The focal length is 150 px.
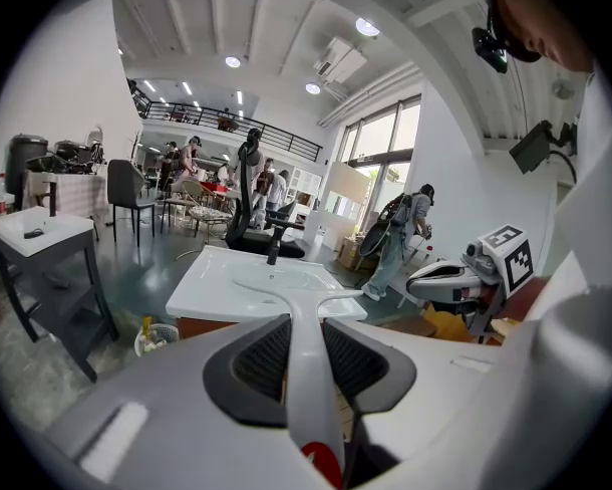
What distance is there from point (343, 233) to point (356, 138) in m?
3.757

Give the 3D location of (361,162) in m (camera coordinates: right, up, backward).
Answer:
(1.729, 2.577, -4.200)

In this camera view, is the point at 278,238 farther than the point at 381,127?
No

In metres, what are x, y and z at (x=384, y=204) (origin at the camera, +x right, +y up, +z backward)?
(1.916, 0.991, -3.374)

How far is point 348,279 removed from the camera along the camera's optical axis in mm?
2137

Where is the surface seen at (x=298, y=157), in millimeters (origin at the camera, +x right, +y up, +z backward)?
(-317, 3715, -5850)

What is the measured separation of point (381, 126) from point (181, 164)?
5.307 meters

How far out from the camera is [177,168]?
2.227m

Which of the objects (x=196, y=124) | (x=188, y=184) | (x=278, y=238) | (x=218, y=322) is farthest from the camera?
(x=196, y=124)

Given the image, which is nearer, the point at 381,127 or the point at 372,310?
the point at 372,310

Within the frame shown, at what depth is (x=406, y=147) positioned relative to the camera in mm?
2814

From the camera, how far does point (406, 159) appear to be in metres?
2.794

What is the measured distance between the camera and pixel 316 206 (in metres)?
5.154

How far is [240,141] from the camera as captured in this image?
4803 mm

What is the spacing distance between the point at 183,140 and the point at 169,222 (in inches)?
183.74

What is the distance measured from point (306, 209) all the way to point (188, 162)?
11.716ft

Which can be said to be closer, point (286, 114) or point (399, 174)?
point (399, 174)

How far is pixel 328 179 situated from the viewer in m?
3.147

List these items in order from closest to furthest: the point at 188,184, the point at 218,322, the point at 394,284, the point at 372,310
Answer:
the point at 218,322 < the point at 372,310 < the point at 188,184 < the point at 394,284

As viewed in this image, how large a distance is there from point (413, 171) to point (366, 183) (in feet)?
3.703

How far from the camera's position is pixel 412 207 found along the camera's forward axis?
1456 mm

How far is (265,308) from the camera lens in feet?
1.317

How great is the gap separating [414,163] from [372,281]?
2507mm
